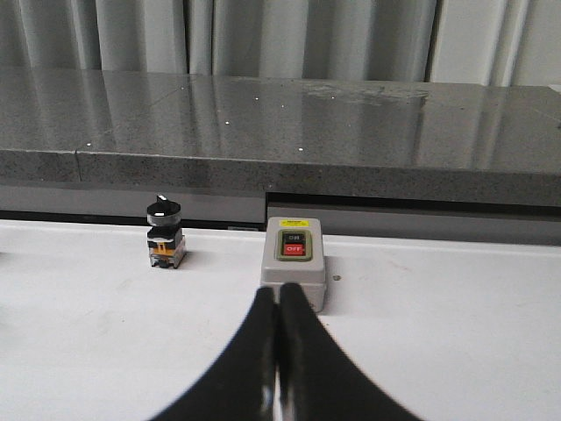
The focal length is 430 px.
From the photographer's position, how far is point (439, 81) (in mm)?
1048

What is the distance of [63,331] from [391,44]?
3.132ft

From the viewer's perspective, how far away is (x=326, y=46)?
1075 millimetres

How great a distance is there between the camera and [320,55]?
1.076 m

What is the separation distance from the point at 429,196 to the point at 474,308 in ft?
0.452

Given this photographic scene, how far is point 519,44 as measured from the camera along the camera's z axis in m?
0.984

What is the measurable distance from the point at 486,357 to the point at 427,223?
19.9cm

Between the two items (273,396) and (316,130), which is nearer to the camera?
(273,396)

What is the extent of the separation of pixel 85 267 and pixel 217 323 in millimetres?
172

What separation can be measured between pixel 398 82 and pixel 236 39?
40.2cm

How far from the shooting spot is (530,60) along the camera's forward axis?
3.307 feet

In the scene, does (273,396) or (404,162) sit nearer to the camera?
(273,396)

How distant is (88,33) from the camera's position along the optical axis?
3.428 feet

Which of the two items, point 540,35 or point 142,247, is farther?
point 540,35

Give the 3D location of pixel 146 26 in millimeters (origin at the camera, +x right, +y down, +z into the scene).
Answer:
(-309, -410, 1028)

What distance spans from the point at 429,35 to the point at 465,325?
825 millimetres

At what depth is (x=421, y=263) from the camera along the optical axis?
48.5 centimetres

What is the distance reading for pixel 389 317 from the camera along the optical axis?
40.2 centimetres

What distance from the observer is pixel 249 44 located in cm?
106.5

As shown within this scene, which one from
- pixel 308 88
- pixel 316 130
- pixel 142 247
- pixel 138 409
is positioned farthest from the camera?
pixel 308 88

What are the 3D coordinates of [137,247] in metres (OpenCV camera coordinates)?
(-0.162, 0.055, 0.500)

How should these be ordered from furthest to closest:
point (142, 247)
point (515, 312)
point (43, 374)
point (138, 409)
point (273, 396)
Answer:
point (142, 247), point (515, 312), point (43, 374), point (138, 409), point (273, 396)

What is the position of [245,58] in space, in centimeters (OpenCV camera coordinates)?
(-7.9, -35.3, 107.7)
